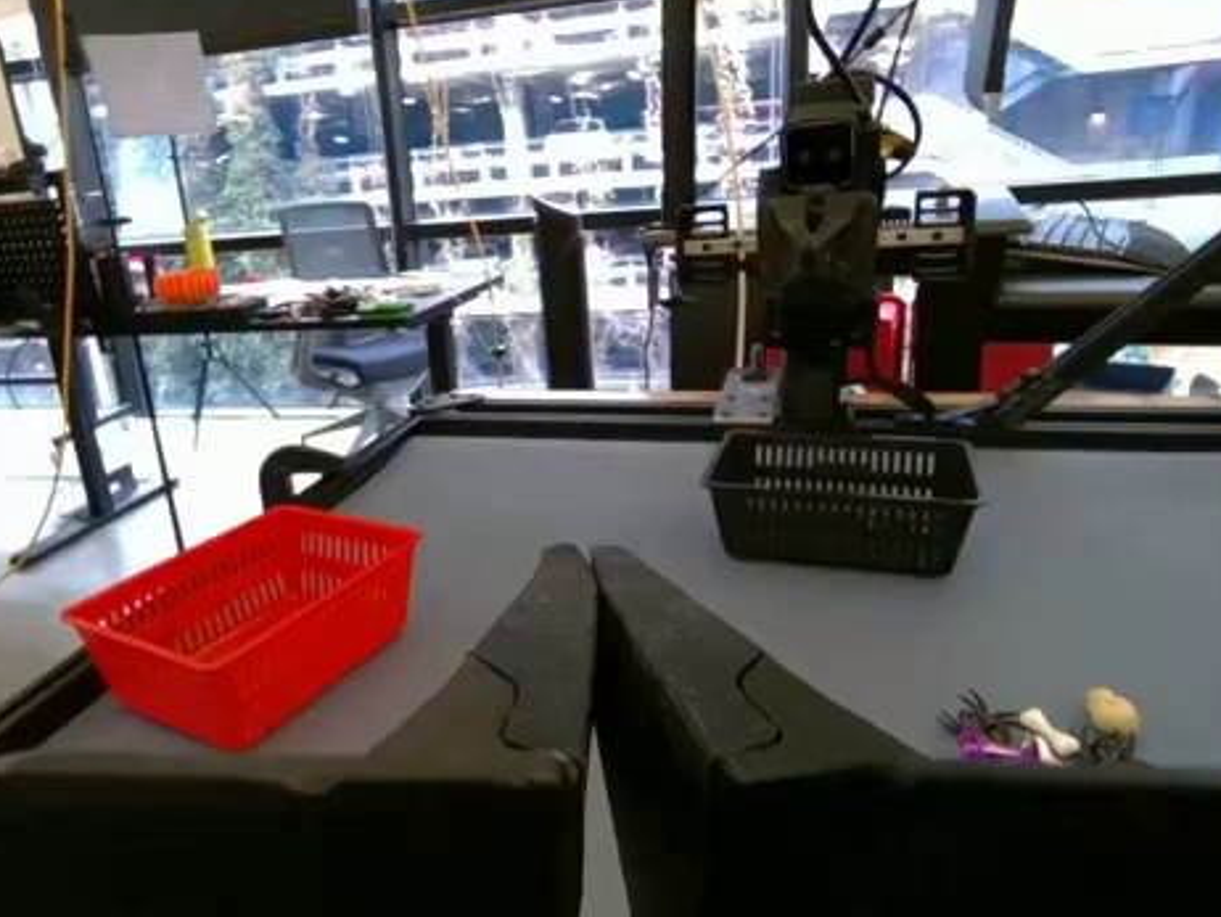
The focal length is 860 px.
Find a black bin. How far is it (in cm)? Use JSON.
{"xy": [828, 498], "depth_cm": 48.8}
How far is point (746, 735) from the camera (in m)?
0.06
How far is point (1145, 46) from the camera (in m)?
2.83
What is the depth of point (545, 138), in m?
3.12
